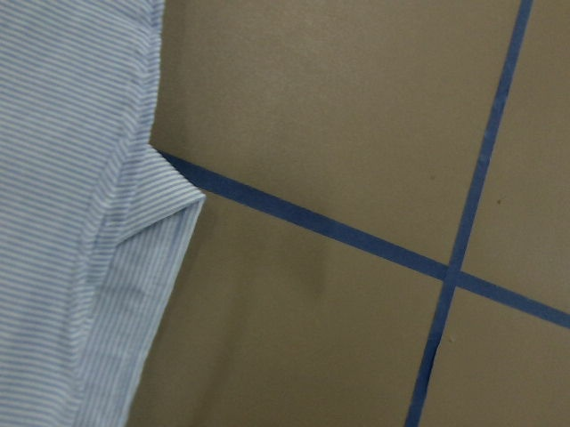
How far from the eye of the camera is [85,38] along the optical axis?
17.3 centimetres

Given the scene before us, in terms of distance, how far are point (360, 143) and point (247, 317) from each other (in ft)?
0.364

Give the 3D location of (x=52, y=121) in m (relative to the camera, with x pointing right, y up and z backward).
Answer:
(-0.095, 0.037, -0.167)

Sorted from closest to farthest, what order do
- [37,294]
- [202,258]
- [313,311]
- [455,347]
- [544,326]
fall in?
1. [37,294]
2. [202,258]
3. [313,311]
4. [455,347]
5. [544,326]

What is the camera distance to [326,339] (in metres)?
0.218

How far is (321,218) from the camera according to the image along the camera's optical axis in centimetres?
21.8

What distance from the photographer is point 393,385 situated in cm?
23.4

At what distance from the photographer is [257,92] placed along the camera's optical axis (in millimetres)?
205

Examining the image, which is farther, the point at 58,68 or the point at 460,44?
the point at 460,44

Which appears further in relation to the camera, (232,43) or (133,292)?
(232,43)

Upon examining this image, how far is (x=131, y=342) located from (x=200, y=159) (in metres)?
0.087

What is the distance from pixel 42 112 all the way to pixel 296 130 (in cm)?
11.4

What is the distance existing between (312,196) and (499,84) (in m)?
0.154

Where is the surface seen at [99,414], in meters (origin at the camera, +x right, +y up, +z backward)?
(-0.078, -0.084, -0.171)

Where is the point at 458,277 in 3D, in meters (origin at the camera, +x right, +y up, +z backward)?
(0.106, -0.040, -0.253)

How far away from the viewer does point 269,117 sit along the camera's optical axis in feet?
0.680

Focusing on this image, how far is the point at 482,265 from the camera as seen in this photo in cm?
26.0

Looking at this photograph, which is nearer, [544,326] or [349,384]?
[349,384]

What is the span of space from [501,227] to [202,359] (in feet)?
0.665

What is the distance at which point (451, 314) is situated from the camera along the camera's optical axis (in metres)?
0.251

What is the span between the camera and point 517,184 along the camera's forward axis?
273 mm

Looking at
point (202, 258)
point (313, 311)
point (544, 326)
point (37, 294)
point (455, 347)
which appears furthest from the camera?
point (544, 326)

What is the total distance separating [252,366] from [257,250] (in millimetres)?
58
